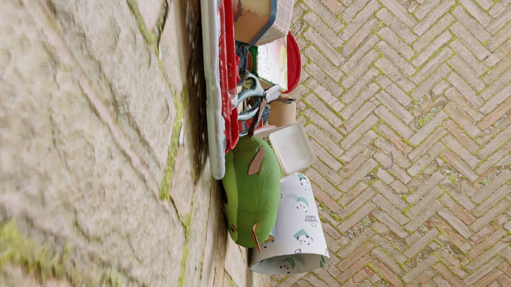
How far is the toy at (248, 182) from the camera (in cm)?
55.6
